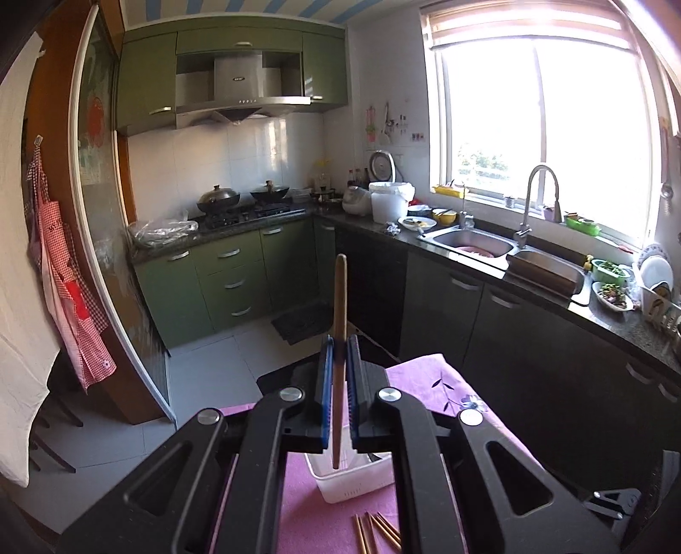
the point at (390, 395) distance to camera: 0.08 m
closer to camera (the point at (391, 185) vs the point at (225, 140)): the point at (391, 185)
distance camera to the point at (234, 440): 0.06 m
front-most of the point at (416, 296), the point at (360, 315): the point at (416, 296)
